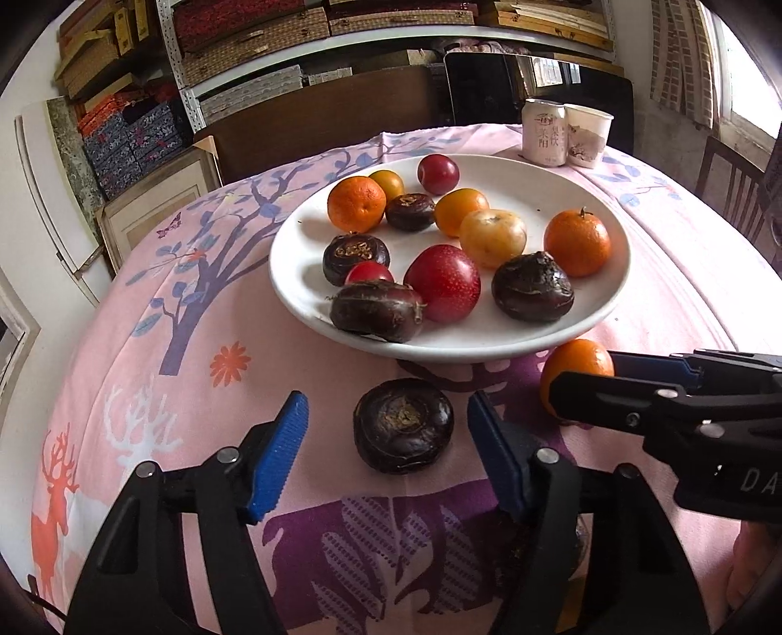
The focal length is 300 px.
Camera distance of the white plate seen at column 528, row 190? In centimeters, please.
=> 24.3 cm
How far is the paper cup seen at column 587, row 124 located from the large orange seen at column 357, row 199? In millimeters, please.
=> 330 mm
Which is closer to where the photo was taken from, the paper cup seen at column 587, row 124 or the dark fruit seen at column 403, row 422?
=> the dark fruit
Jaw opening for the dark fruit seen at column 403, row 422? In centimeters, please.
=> 4.0 cm
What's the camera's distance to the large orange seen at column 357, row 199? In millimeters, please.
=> 211 mm
